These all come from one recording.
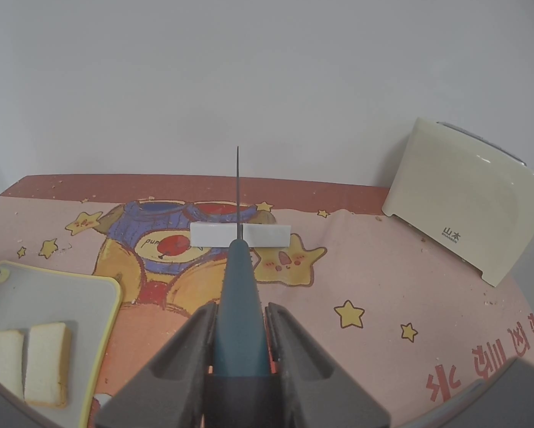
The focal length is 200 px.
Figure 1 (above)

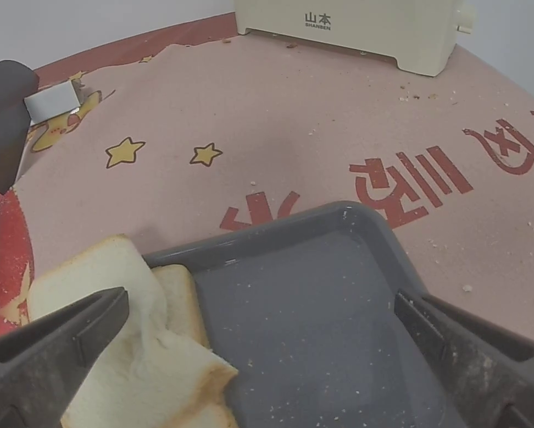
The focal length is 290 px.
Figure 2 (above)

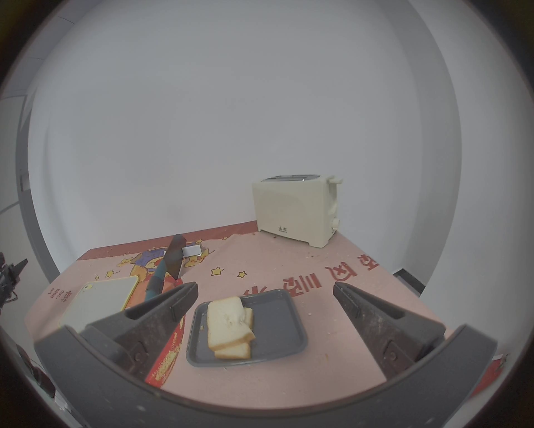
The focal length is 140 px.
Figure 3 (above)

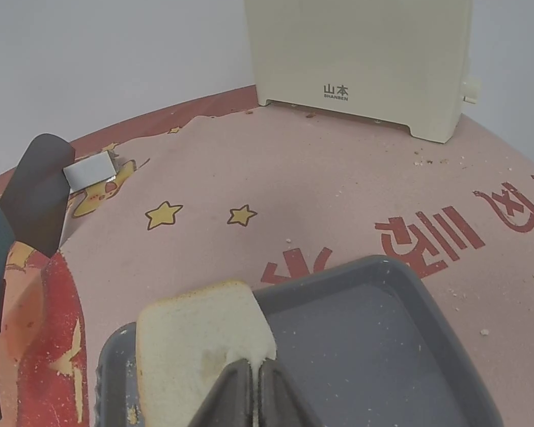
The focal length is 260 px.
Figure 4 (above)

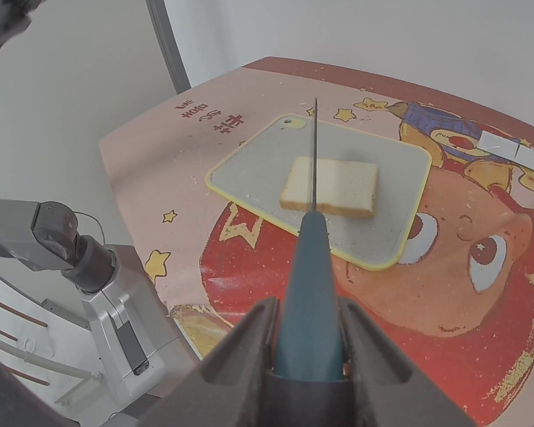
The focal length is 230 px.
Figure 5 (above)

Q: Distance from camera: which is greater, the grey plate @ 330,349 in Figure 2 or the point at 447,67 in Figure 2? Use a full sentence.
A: Given the grey plate @ 330,349 in Figure 2 and the point at 447,67 in Figure 2, the farther one from the lens is the point at 447,67 in Figure 2.
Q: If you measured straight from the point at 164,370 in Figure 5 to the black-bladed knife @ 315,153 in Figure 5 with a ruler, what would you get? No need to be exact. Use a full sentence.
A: The point at 164,370 in Figure 5 and the black-bladed knife @ 315,153 in Figure 5 are 14 inches apart.
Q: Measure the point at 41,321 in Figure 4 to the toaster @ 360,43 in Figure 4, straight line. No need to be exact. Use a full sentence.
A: Taking depth into account, the point at 41,321 in Figure 4 and the toaster @ 360,43 in Figure 4 are 13 inches apart.
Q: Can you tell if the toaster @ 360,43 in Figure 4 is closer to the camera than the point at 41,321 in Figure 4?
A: no
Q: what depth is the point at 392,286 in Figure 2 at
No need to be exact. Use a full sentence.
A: The point at 392,286 in Figure 2 lies at roughly 4 inches from the camera.
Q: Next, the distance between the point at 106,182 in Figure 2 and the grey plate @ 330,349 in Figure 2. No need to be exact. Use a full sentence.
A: A string stretched from the point at 106,182 in Figure 2 to the grey plate @ 330,349 in Figure 2 would measure 6 inches.
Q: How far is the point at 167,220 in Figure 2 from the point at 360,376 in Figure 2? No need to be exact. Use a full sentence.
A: Going straight from the point at 167,220 in Figure 2 to the point at 360,376 in Figure 2 covers 5 inches.
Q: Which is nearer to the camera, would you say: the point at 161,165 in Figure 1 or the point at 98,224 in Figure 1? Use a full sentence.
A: Between the point at 161,165 in Figure 1 and the point at 98,224 in Figure 1, the lens is nearest to the point at 98,224 in Figure 1.
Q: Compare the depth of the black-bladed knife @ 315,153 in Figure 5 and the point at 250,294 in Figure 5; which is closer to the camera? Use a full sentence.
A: When the black-bladed knife @ 315,153 in Figure 5 and the point at 250,294 in Figure 5 are compared by distance to the camera, the closer is the point at 250,294 in Figure 5.
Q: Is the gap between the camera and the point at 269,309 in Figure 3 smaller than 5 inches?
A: no
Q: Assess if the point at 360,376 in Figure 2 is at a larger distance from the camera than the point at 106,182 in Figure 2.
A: no
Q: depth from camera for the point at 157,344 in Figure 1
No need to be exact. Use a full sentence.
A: The point at 157,344 in Figure 1 is at a depth of 5 inches.
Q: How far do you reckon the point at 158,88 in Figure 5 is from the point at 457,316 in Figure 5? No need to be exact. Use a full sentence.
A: A string stretched from the point at 158,88 in Figure 5 to the point at 457,316 in Figure 5 would measure 36 inches.
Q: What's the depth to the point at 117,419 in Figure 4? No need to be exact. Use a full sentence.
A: The picture puts the point at 117,419 in Figure 4 at a depth of 3 inches.
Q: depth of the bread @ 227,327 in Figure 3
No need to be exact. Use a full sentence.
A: The bread @ 227,327 in Figure 3 is at a depth of 6 inches.
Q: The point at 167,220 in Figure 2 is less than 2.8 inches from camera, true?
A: no
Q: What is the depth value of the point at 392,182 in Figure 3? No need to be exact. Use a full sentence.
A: The point at 392,182 in Figure 3 sits 23 inches from the camera.
